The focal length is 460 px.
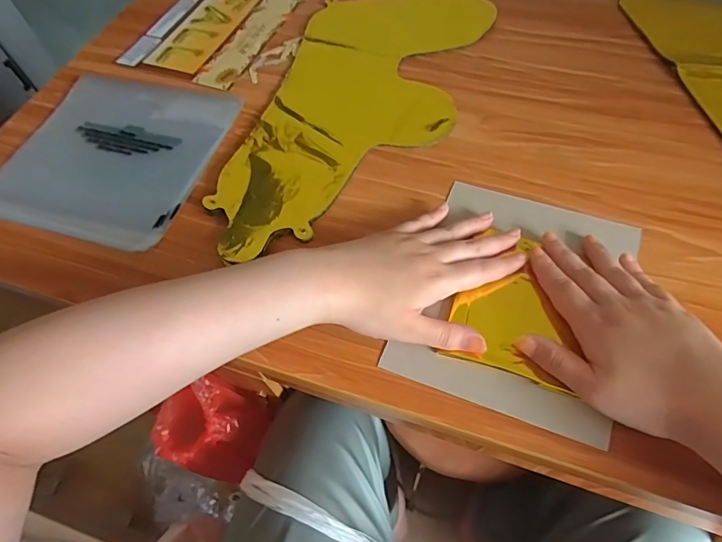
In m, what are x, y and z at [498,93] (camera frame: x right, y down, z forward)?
(0.144, -0.185, 0.474)

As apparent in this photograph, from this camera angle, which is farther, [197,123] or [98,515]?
[98,515]

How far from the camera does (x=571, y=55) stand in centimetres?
49.4

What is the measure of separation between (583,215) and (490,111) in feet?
0.485

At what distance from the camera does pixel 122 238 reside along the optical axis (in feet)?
1.338

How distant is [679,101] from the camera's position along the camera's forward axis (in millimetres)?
445

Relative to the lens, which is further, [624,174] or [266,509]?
[266,509]

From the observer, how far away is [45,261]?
41.8cm

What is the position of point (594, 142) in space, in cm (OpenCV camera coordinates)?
(22.0, -12.1, 42.3)

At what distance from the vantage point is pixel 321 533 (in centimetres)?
46.5

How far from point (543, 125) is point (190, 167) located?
34.7 cm

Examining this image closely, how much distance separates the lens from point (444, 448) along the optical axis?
1.912ft

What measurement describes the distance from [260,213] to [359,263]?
13.3 centimetres

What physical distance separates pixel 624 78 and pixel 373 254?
353 mm

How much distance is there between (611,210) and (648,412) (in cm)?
19.4

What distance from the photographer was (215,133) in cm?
47.6

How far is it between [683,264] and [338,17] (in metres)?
0.463

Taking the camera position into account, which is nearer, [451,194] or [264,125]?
[451,194]

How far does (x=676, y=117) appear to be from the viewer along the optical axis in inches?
17.17

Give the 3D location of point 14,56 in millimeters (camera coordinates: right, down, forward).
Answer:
(-1010, -625, 1387)

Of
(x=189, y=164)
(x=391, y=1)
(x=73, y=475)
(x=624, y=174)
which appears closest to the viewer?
(x=624, y=174)

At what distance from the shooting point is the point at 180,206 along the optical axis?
43.1 cm

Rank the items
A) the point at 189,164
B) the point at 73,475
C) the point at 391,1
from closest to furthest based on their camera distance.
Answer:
the point at 189,164 → the point at 391,1 → the point at 73,475
